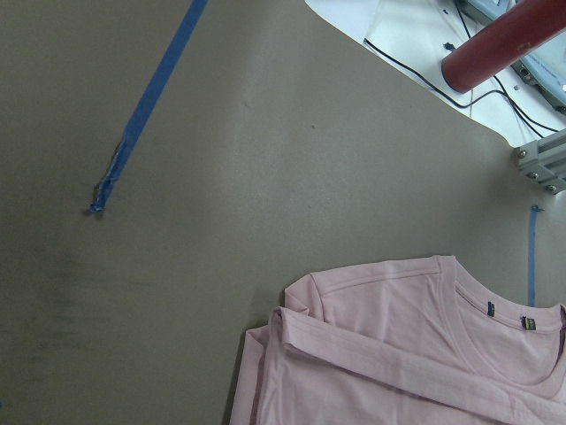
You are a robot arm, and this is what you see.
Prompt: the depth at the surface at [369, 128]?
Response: That's 14.7 in.

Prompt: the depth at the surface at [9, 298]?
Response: That's 8.4 in.

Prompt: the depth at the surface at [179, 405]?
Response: That's 9.3 in.

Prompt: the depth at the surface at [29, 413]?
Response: That's 8.0 in.

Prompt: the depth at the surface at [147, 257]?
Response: That's 9.9 in.

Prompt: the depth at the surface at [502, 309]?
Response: That's 15.2 in.

